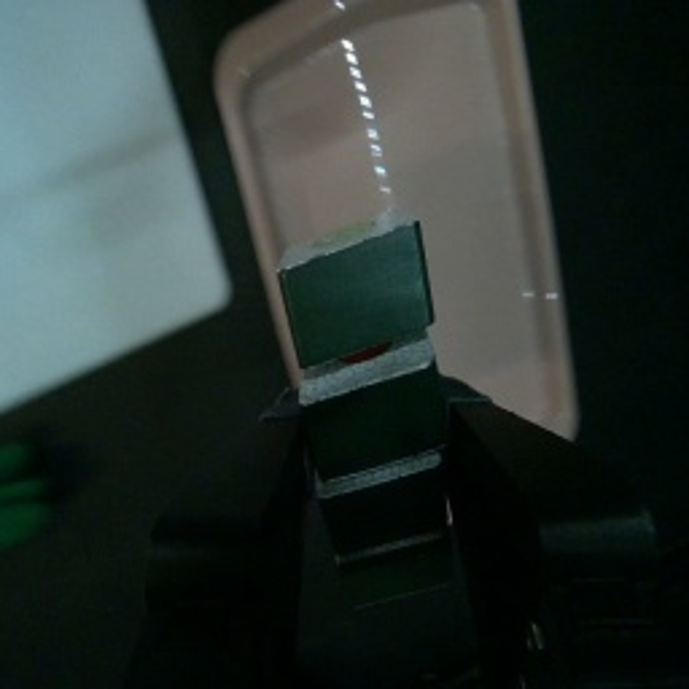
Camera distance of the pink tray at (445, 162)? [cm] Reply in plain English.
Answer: Along the camera's viewing axis, the pink tray at (445, 162) is 22.4 cm out.
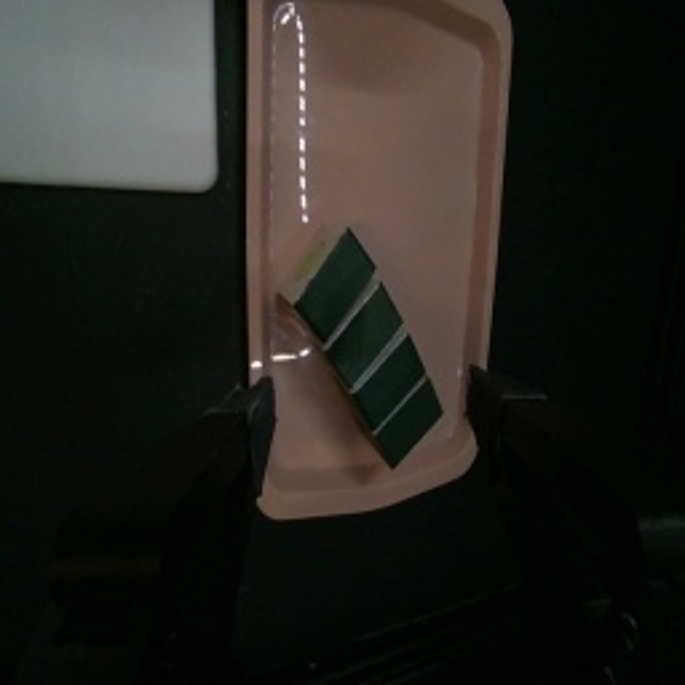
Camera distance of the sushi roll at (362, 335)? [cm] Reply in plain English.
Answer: Along the camera's viewing axis, the sushi roll at (362, 335) is 20.6 cm out.
